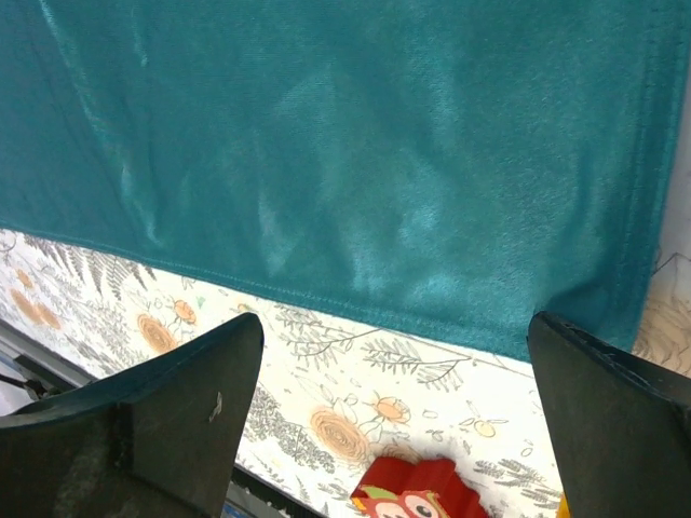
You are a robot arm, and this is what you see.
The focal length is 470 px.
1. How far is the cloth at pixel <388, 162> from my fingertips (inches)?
2.0in
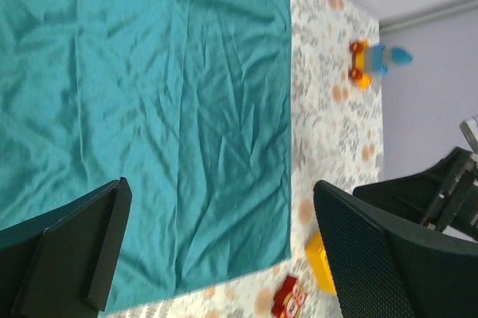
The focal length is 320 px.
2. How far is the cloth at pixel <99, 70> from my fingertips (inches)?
9.4in
